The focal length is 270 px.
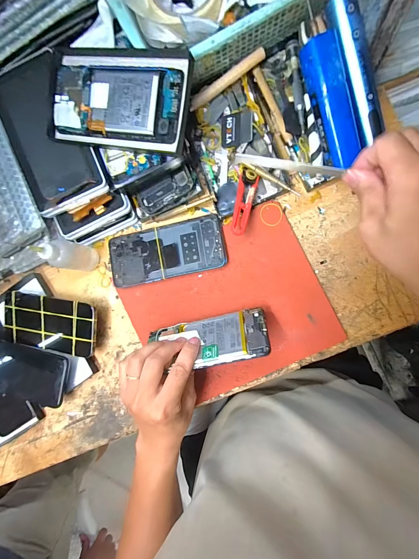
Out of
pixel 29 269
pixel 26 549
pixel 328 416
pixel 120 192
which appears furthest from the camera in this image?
pixel 26 549

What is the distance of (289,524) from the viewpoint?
0.204 meters

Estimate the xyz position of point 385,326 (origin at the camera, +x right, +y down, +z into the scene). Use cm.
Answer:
(22.1, 6.0, 32.5)

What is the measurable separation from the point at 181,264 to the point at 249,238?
0.322ft

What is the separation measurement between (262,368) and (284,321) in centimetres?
7.0

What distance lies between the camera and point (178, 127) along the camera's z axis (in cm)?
31.3

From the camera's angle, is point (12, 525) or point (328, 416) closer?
point (328, 416)

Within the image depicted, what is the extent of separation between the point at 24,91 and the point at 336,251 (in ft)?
1.410

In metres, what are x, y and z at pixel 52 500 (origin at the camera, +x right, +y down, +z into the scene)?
(-0.355, 0.504, 0.572)

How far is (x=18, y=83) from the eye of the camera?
0.359m

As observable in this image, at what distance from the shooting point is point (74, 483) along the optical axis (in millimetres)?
664

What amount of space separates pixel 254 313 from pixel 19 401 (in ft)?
1.221

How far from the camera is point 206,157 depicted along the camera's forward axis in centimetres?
37.8

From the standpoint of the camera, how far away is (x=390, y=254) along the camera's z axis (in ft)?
0.743

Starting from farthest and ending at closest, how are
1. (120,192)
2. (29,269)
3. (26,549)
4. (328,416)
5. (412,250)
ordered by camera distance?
1. (26,549)
2. (29,269)
3. (120,192)
4. (328,416)
5. (412,250)

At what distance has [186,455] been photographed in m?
0.462

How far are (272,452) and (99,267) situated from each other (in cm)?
34.0

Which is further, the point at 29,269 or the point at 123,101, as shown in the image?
the point at 29,269

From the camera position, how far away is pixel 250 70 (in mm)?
354

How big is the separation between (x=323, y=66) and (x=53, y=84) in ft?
0.998

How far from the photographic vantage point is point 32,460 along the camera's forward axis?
0.398 m

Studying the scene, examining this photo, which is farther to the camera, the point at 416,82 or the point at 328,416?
the point at 416,82

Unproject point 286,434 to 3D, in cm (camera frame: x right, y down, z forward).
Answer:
(9.5, 19.1, 30.7)
